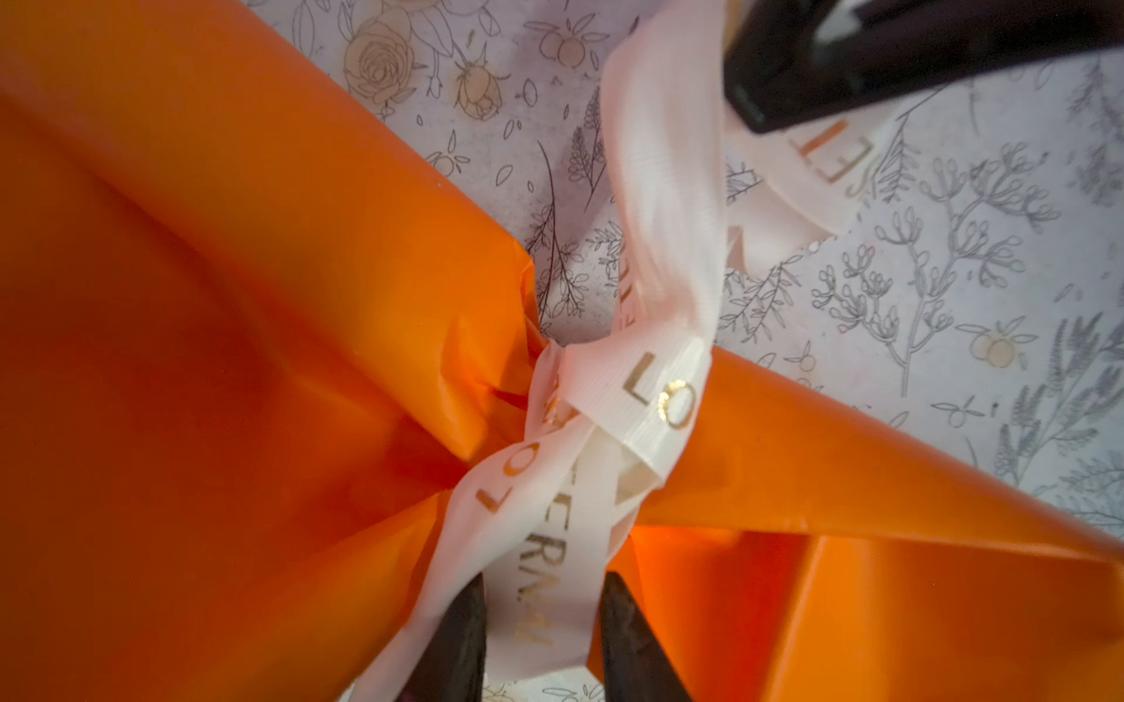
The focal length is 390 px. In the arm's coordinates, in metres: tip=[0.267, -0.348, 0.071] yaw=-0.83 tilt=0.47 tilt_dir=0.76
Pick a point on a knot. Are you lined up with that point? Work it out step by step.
Knot: at (607, 437)
Going straight down, the gripper lands at: (541, 594)
Gap right in the picture ≈ 0.013 m
Gap up in the picture ≈ 0.038 m
Picture right, in the arm's axes = (cos(yaw), sin(yaw)) = (cos(-0.83), sin(-0.83)) = (0.675, -0.738)
Picture up, in the arm's axes = (-sin(yaw), cos(yaw)) = (0.738, 0.675)
Move = gap right × picture right + gap up × picture up = 0.013 × (0.675, -0.738) + 0.038 × (0.738, 0.675) = (0.037, 0.016) m
New position = tip + move = (0.267, -0.348) + (0.037, 0.016) = (0.304, -0.332) m
Length of the move = √(0.037² + 0.016²) = 0.040 m
Lined up (within 0.02 m)? 0.040 ≥ 0.02, so no
